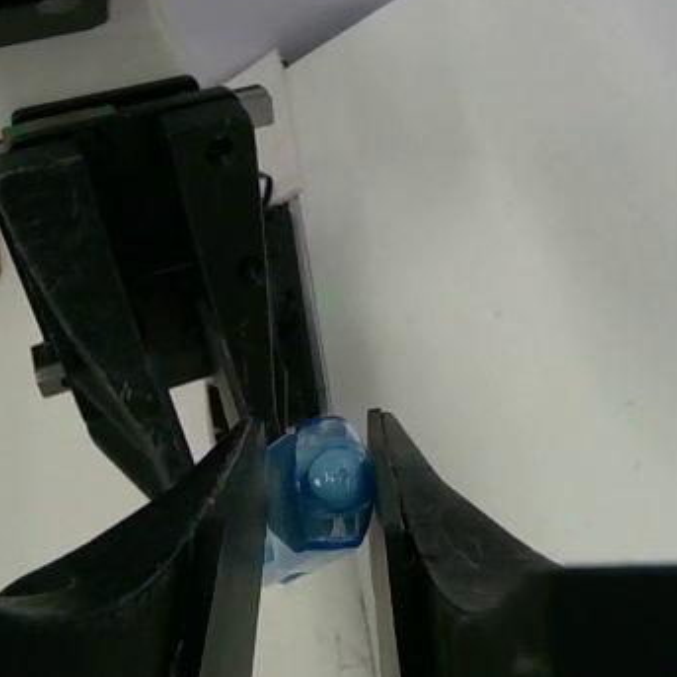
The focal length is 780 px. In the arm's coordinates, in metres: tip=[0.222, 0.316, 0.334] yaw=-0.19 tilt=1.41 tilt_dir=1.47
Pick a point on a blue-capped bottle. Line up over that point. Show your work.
Blue-capped bottle: pixel (318, 462)
Spot straight below the gripper: (641, 635)
Error right in the image ≈ 0.007 m (as if seen from straight overhead; perspective puts the point's pixel left of the landing spot)
Error up in the image ≈ -0.012 m (as if seen from straight overhead; perspective puts the point's pixel above the landing spot)
Image right, in the arm's axes = (cos(yaw), sin(yaw)) = (cos(-0.19), sin(-0.19)) = (0.982, -0.189)
Image up, in the arm's axes = (-sin(yaw), cos(yaw)) = (0.189, 0.982)
Move = error right × image right + error up × image up = 0.007 × (0.982, -0.189) + (-0.012) × (0.189, 0.982) = (0.005, -0.013) m
New position = tip + move = (0.222, 0.316) + (0.005, -0.013) = (0.227, 0.303) m
Length of the move = √(0.005² + (-0.013)²) = 0.014 m
Lined up already (within 0.02 m)? 0.014 < 0.02, so yes
